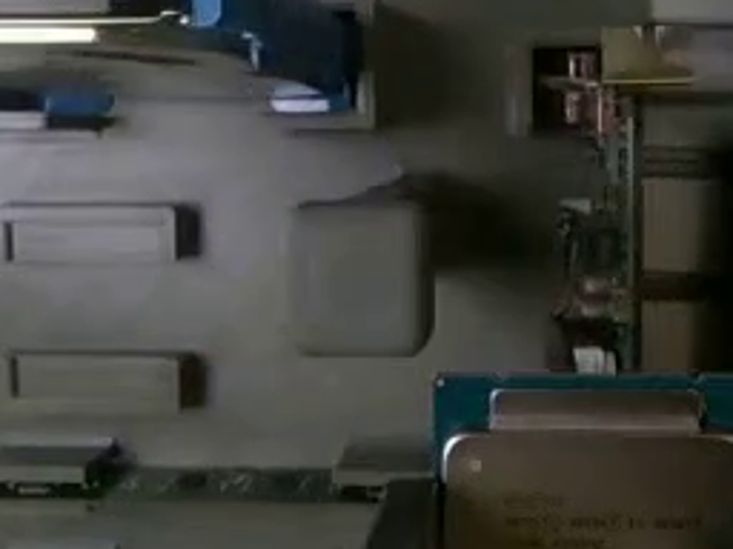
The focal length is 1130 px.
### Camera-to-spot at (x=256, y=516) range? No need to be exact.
From the viewpoint of this photo, the spot at (x=256, y=516) is 358 mm away.

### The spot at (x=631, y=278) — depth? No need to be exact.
The picture puts the spot at (x=631, y=278) at a depth of 267 mm.

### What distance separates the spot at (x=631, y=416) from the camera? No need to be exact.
The spot at (x=631, y=416) lies at roughly 140 mm from the camera.

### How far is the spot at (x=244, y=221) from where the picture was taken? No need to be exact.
The spot at (x=244, y=221) lies at roughly 358 mm from the camera.

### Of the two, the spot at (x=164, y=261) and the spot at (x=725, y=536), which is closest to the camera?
From the camera's viewpoint, the closer of the spot at (x=164, y=261) and the spot at (x=725, y=536) is the spot at (x=725, y=536).

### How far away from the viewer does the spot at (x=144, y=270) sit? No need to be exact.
Along the camera's viewing axis, the spot at (x=144, y=270) is 363 mm out.

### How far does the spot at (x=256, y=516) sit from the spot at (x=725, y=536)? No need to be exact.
From the spot at (x=725, y=536) to the spot at (x=256, y=516) it is 240 mm.

